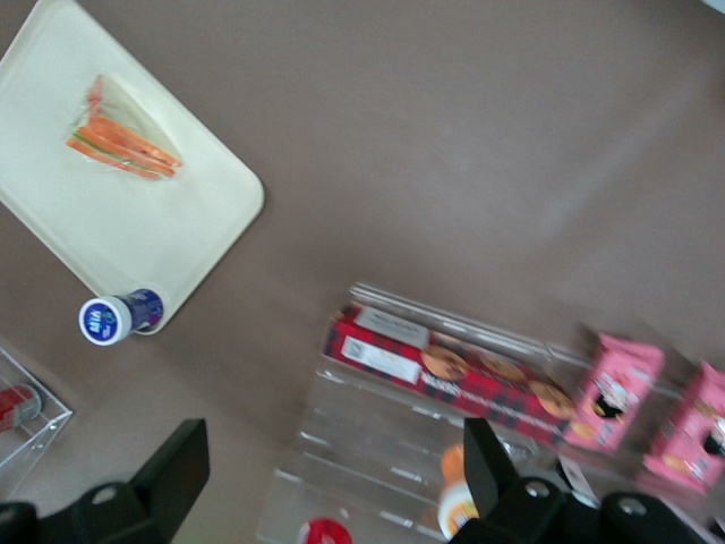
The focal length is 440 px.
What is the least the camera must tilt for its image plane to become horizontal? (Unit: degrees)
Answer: 12°
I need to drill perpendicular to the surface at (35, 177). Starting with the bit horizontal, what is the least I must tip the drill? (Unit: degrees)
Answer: 90°
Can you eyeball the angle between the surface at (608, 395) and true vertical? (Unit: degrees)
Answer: 89°
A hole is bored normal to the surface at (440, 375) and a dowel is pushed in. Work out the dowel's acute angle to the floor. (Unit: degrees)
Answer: 89°
